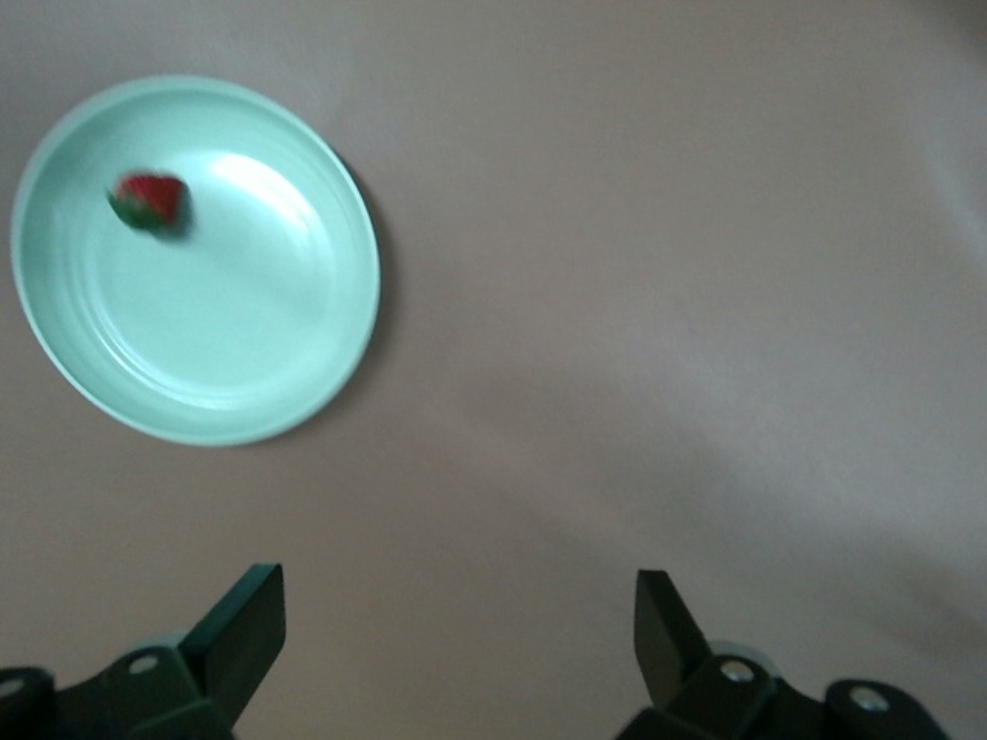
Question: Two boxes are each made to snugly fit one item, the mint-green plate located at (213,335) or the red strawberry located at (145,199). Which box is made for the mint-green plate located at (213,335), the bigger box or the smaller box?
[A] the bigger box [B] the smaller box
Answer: [A]

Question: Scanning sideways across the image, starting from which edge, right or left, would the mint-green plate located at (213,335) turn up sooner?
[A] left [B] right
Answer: [A]

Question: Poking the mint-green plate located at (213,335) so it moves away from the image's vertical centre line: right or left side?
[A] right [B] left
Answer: [A]

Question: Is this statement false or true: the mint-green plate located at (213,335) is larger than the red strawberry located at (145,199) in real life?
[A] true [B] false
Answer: [A]

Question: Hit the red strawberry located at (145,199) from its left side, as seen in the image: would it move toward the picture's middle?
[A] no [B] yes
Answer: [B]

